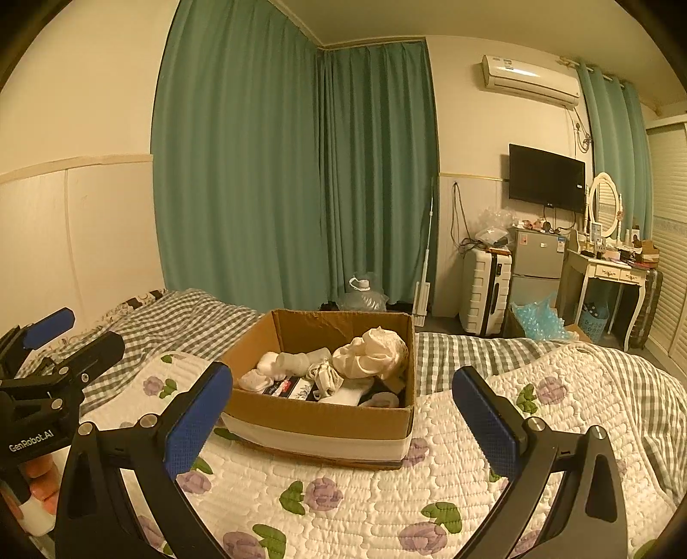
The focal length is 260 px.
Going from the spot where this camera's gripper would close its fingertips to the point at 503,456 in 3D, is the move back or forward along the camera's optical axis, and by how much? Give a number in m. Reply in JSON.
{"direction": "back", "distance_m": 0.071}

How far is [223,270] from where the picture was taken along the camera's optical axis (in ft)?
3.73

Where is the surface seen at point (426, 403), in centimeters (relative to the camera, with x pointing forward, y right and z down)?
(32.9, 11.5, 15.7)

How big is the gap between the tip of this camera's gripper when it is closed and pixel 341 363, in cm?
20.2

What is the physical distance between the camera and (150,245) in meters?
0.69

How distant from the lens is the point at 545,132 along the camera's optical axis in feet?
4.42

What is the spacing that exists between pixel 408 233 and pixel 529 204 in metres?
1.04

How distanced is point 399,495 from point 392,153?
6.962 feet

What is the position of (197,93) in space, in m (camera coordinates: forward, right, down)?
(0.750, -0.605, -0.813)

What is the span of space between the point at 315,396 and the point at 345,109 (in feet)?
7.40

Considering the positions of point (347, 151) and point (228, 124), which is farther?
point (347, 151)

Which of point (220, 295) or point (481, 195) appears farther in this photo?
point (481, 195)

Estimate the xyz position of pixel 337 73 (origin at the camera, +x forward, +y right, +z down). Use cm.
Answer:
(174.5, -4.8, -186.8)

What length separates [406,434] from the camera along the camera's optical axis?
218 mm

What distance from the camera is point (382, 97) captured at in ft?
5.76

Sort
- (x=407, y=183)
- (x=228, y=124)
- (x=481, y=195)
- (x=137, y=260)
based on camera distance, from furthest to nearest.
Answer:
(x=407, y=183) → (x=481, y=195) → (x=228, y=124) → (x=137, y=260)

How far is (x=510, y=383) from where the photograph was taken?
0.29 meters

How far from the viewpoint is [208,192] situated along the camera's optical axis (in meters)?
0.99

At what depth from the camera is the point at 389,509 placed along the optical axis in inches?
7.90

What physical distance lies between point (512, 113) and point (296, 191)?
1805 mm

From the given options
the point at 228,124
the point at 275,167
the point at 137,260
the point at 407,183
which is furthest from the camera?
the point at 407,183

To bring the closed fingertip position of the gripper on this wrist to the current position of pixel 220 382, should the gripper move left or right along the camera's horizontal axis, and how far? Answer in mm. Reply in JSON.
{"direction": "left", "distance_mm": 49}

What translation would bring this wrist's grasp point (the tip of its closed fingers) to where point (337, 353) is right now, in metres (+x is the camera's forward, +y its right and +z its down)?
(0.207, -0.008, 0.047)

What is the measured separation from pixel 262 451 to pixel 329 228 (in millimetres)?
2017

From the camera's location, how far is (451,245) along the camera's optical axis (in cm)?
192.8

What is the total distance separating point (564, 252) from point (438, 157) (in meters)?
1.23

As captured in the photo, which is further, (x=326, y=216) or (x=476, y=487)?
(x=326, y=216)
